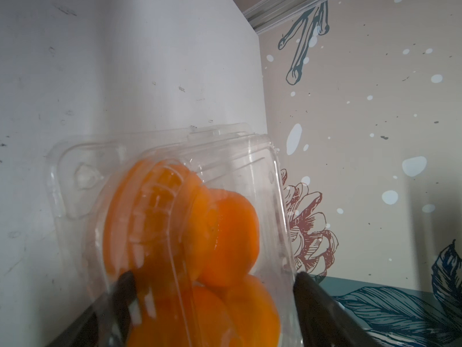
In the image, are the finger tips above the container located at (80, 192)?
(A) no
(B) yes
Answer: (A)
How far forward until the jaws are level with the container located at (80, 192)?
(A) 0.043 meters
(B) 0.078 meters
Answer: (A)
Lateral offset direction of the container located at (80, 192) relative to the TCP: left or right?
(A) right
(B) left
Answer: (B)
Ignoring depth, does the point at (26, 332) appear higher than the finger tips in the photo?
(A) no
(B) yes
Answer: (A)
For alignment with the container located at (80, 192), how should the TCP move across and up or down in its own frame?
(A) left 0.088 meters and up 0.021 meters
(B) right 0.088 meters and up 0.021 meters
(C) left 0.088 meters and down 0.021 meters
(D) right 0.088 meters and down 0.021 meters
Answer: (A)
